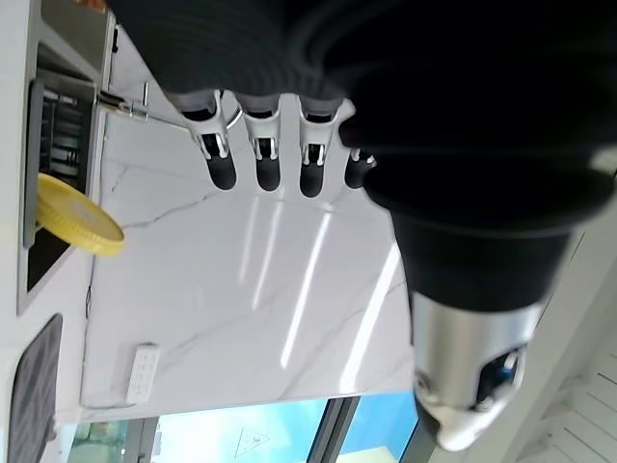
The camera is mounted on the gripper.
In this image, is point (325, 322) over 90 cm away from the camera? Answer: Yes.
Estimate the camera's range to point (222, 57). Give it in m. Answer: 0.061
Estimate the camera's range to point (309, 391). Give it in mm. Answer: 1279
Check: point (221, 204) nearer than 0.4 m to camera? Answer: No.
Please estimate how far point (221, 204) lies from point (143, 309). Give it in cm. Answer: 40.7
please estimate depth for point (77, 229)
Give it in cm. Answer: 47.7
